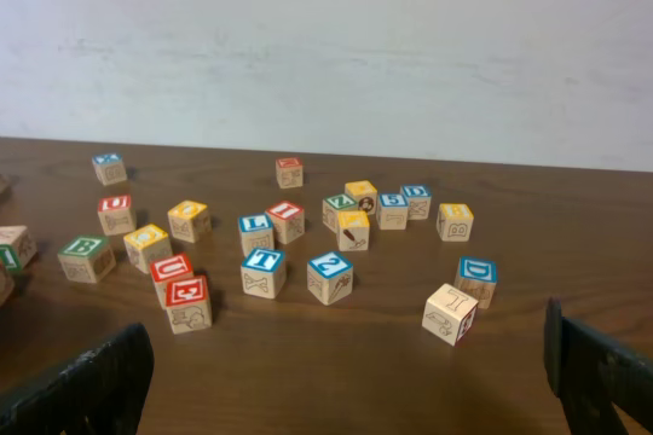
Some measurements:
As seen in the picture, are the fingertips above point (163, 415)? yes
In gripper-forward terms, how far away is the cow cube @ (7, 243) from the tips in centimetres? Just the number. 23.2
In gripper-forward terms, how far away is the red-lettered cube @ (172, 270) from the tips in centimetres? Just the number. 20.4
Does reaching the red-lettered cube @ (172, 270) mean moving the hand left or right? left
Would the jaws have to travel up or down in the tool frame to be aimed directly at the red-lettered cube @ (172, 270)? down
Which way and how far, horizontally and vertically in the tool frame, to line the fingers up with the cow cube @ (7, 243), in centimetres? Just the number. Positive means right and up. -30.3, -9.5
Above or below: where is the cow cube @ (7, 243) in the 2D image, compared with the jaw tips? above
